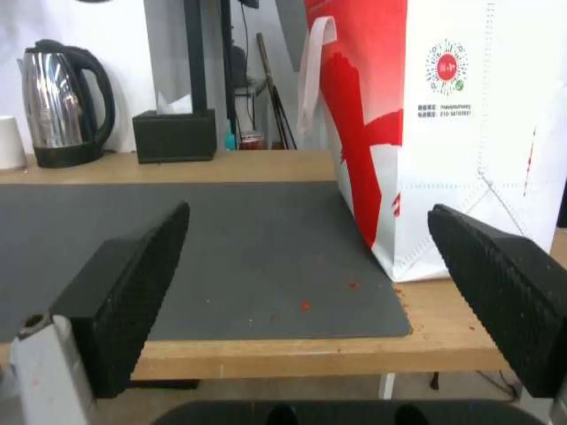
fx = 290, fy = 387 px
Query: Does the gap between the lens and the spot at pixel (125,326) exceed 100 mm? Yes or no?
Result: No.
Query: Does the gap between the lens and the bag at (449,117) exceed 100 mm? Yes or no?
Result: Yes.
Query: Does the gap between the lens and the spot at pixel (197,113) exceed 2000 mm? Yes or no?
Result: No.
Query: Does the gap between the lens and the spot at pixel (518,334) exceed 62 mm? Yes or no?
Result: Yes.
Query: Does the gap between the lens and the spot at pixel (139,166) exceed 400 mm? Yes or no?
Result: Yes.
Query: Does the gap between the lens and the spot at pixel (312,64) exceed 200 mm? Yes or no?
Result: Yes.
